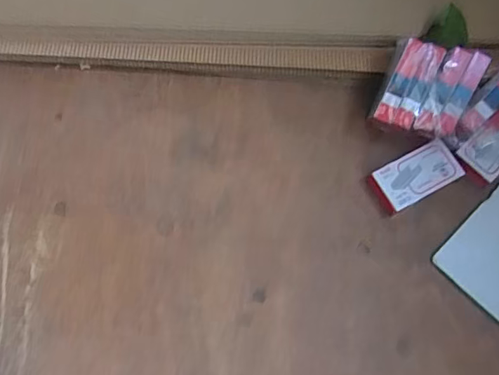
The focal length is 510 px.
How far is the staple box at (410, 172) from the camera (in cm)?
42.7
